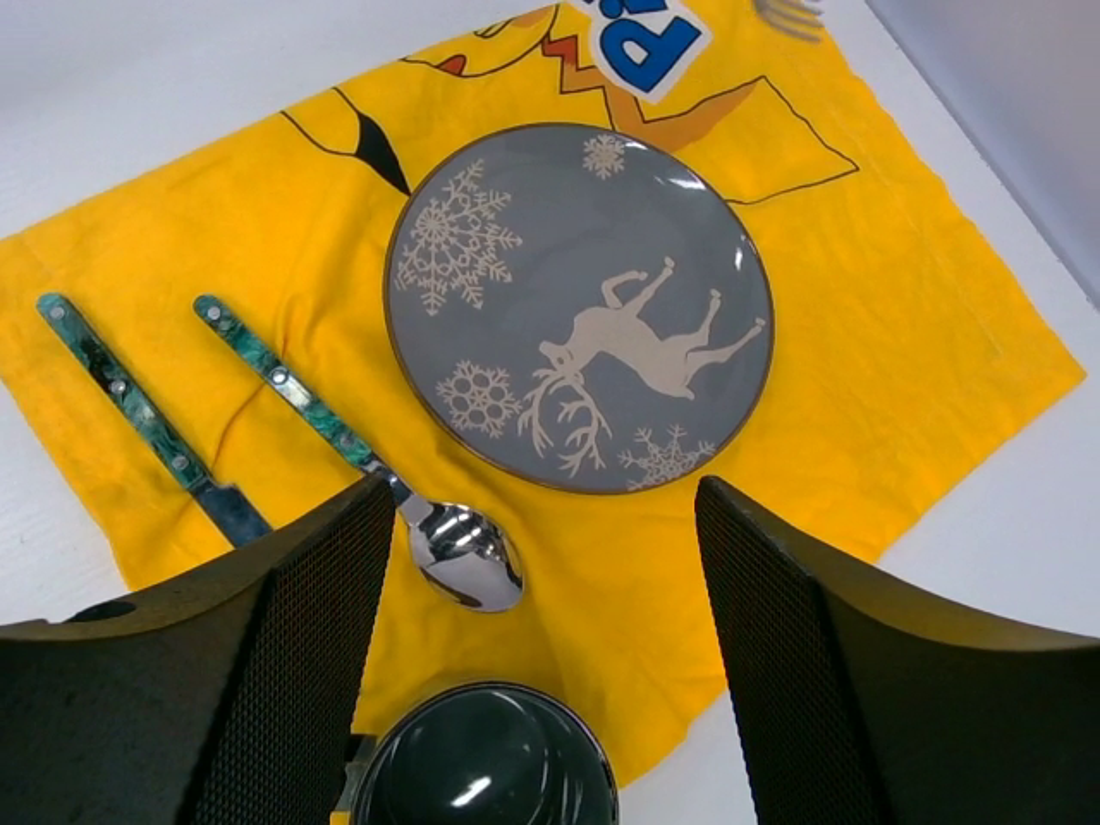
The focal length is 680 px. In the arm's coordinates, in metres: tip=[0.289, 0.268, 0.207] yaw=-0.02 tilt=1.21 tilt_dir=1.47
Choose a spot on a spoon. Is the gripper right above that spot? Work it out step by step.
Spoon: pixel (464, 554)
Going straight down, the gripper lands at: (465, 565)
Gap right in the image: about -0.001 m
Gap up in the image: about 0.005 m
Image right, in the arm's axes = (cos(yaw), sin(yaw)) = (cos(-0.02), sin(-0.02)) = (1.000, -0.020)
Image up, in the arm's axes = (-sin(yaw), cos(yaw)) = (0.020, 1.000)
Move = gap right * image right + gap up * image up = -0.001 * (1.000, -0.020) + 0.005 * (0.020, 1.000) = (-0.001, 0.005) m
Goal = tip + move = (0.289, 0.268) + (-0.001, 0.005) = (0.288, 0.273) m
Distance to move = sqrt((-0.001)^2 + 0.005^2) = 0.005 m
Lined up (within 0.02 m)? 0.005 < 0.02, so yes
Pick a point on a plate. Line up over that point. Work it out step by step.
Plate: pixel (581, 318)
Going straight down, the gripper lands at: (465, 565)
Gap right in the image: about 0.057 m
Gap up in the image: about 0.135 m
Image right, in the arm's axes = (cos(yaw), sin(yaw)) = (cos(-0.02), sin(-0.02)) = (1.000, -0.020)
Image up, in the arm's axes = (-sin(yaw), cos(yaw)) = (0.020, 1.000)
Move = gap right * image right + gap up * image up = 0.057 * (1.000, -0.020) + 0.135 * (0.020, 1.000) = (0.060, 0.134) m
Goal = tip + move = (0.289, 0.268) + (0.060, 0.134) = (0.349, 0.402) m
Distance to move = sqrt(0.060^2 + 0.134^2) = 0.147 m
Lined up to begin with (within 0.02 m)? 0.147 >= 0.02, so no
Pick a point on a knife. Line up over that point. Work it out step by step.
Knife: pixel (234, 516)
Going straight down, the gripper lands at: (465, 565)
Gap right in the image: about -0.105 m
Gap up in the image: about 0.020 m
Image right, in the arm's axes = (cos(yaw), sin(yaw)) = (cos(-0.02), sin(-0.02)) = (1.000, -0.020)
Image up, in the arm's axes = (-sin(yaw), cos(yaw)) = (0.020, 1.000)
Move = gap right * image right + gap up * image up = -0.105 * (1.000, -0.020) + 0.020 * (0.020, 1.000) = (-0.105, 0.022) m
Goal = tip + move = (0.289, 0.268) + (-0.105, 0.022) = (0.184, 0.290) m
Distance to move = sqrt((-0.105)^2 + 0.022^2) = 0.107 m
Lined up to begin with (within 0.02 m)? 0.107 >= 0.02, so no
